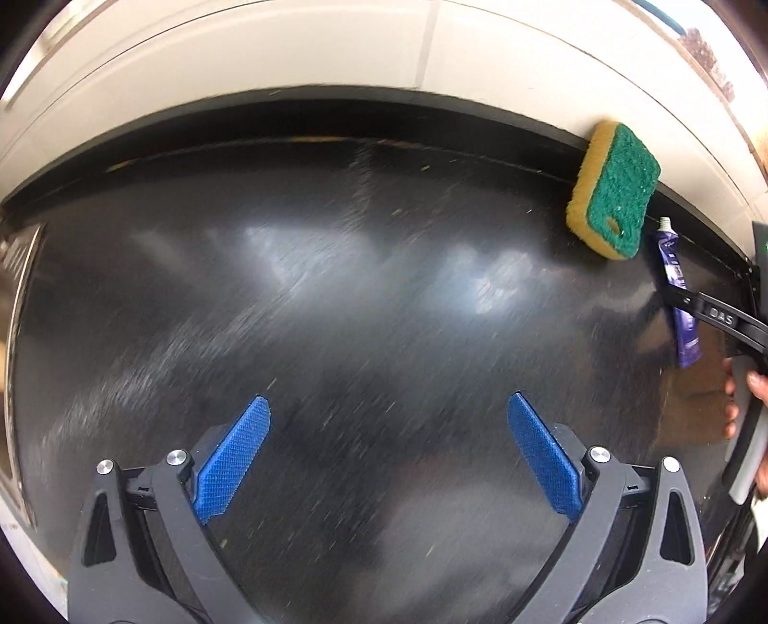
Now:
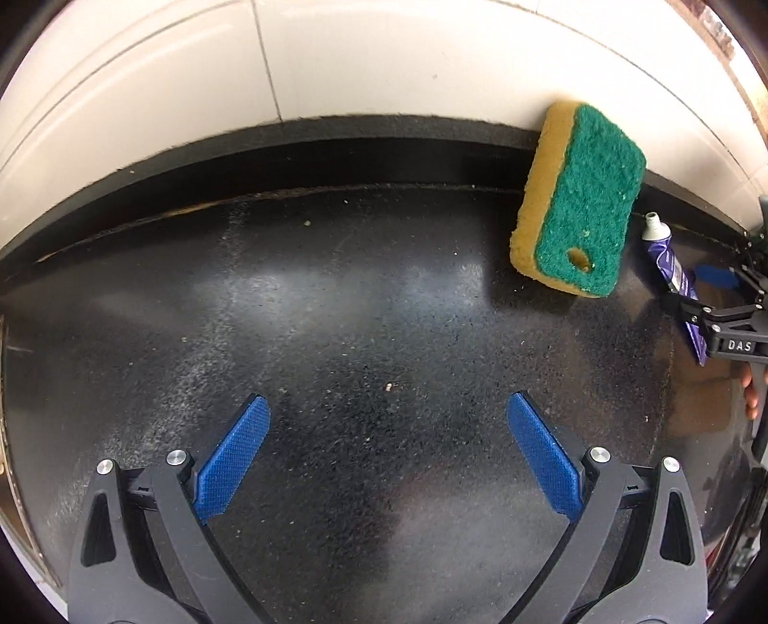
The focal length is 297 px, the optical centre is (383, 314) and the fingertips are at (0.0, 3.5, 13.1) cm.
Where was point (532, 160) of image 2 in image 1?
[584, 156]
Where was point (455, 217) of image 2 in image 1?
[527, 188]
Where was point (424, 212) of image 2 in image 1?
[507, 179]
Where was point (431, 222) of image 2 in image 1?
[512, 186]
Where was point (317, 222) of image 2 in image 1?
[432, 172]
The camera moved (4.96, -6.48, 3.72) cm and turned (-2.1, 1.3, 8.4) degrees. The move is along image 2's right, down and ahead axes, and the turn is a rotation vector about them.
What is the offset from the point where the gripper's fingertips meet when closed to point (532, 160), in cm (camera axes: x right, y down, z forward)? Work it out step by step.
In image 1: (584, 156)
Lens distortion: too large to triangulate
Depth by eye ≈ 13.9 cm
Right of the camera ≈ 8.6 cm
Down from the camera ≈ -8.9 cm
From the fingertips = (right, down, depth) − fingertips = (8.6, -8.9, 13.9) − (0.0, 3.5, 13.1) = (8.6, -12.4, 0.8) cm
Between the fingers? no
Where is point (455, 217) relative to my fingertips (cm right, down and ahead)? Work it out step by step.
In image 1: (527, 188)
Lens distortion: too large to triangulate
Depth by eye ≈ 15.0 cm
Right of the camera ≈ 3.8 cm
Down from the camera ≈ -5.2 cm
From the fingertips = (right, down, depth) − fingertips = (3.8, -5.2, 15.0) − (0.0, 3.5, 13.1) = (3.8, -8.7, 1.9) cm
Between the fingers? no
